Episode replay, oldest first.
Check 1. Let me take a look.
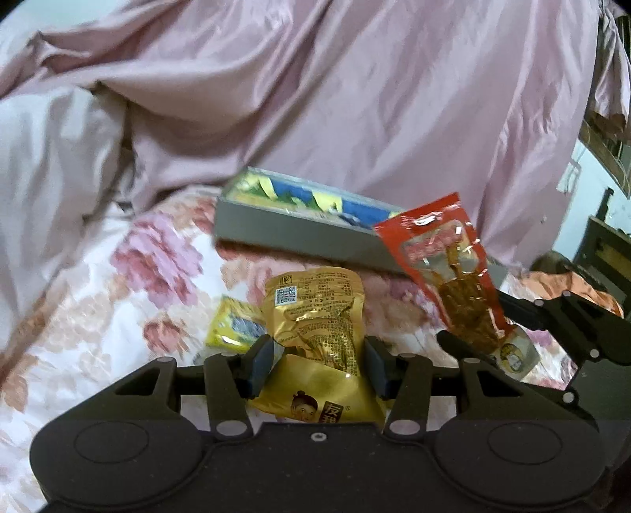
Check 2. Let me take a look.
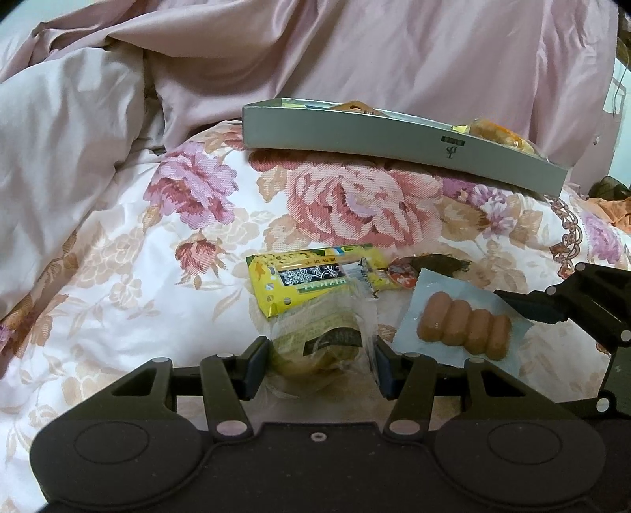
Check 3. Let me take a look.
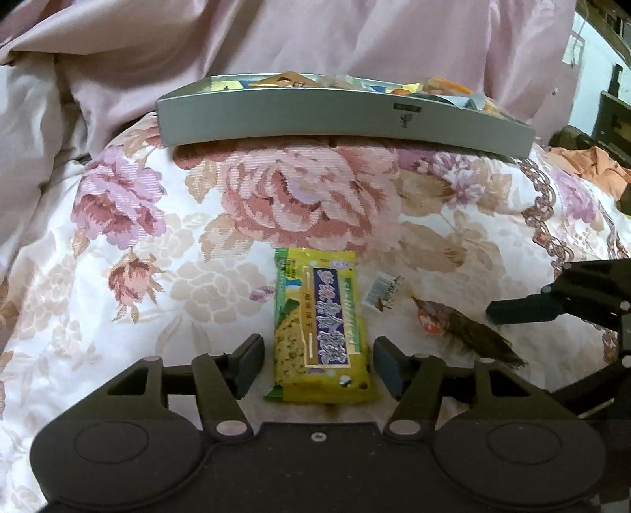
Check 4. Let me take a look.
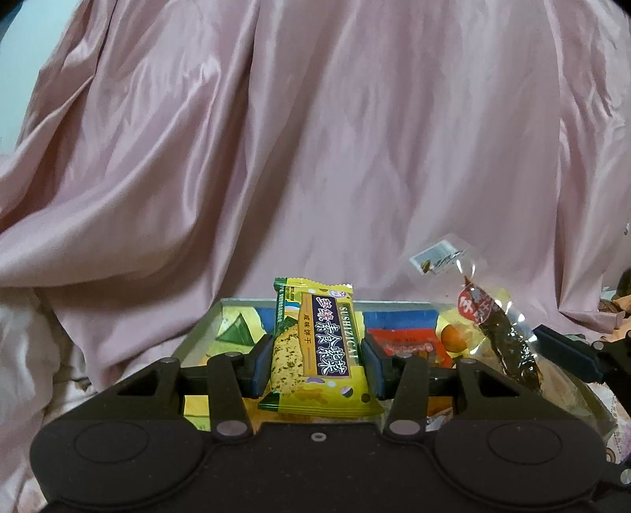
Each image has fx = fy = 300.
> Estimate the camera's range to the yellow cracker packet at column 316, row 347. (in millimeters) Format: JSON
{"result_mm": 146}
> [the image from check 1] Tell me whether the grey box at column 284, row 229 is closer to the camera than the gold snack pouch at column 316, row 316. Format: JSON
{"result": false}
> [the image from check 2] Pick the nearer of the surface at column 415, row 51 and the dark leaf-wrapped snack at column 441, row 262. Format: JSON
{"result": "dark leaf-wrapped snack at column 441, row 262"}
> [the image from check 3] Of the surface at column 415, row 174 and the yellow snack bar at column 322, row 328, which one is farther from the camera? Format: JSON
{"result": "surface at column 415, row 174"}
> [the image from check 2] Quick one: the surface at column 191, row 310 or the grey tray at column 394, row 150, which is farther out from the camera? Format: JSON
{"result": "grey tray at column 394, row 150"}
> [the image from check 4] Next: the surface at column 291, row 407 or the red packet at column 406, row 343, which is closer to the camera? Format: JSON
{"result": "surface at column 291, row 407"}
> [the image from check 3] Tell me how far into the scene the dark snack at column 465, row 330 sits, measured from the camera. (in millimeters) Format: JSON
{"result_mm": 178}
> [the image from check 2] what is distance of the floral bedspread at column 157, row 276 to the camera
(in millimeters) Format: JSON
{"result_mm": 206}
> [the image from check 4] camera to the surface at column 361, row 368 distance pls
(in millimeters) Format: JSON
{"result_mm": 135}
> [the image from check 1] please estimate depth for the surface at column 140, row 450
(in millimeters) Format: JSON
{"result_mm": 46}
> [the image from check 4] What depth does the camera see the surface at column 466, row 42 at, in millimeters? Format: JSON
{"result_mm": 262}
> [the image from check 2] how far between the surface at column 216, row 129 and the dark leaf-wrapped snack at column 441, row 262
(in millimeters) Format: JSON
{"result_mm": 281}
